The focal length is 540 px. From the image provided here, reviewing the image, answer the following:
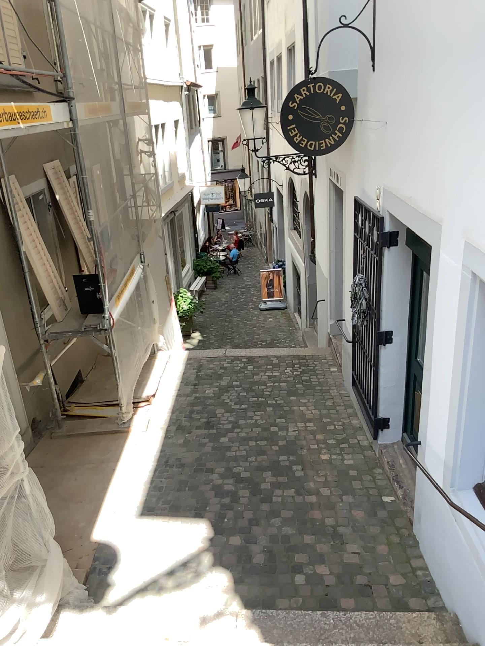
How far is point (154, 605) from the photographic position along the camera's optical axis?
10.6 feet

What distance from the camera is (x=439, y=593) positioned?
129 inches

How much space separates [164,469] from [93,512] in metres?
0.84

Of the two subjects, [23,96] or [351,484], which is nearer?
[23,96]

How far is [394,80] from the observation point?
3.51 m

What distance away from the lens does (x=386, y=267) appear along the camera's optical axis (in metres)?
4.44

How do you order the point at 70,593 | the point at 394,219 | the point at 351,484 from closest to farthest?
the point at 70,593, the point at 394,219, the point at 351,484

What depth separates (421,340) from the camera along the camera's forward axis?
4438 millimetres

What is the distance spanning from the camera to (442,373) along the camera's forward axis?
118 inches

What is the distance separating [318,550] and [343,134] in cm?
325

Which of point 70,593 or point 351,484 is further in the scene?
point 351,484

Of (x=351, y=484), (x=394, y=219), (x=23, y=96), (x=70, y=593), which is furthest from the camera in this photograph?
(x=351, y=484)

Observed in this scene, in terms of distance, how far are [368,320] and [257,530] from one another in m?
2.05

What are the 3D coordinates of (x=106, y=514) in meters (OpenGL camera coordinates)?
(-1.11, -1.56, -4.32)

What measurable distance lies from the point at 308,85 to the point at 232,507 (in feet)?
11.3

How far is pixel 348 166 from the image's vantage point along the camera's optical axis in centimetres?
500

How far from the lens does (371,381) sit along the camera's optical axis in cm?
497

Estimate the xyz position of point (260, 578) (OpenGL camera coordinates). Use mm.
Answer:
(108, -1668, -3482)

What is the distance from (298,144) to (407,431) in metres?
2.67

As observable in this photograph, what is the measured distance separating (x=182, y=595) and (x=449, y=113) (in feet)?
10.2

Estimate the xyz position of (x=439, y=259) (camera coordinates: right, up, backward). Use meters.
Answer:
(1.06, 0.33, -2.91)

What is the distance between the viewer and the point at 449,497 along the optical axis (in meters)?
3.00
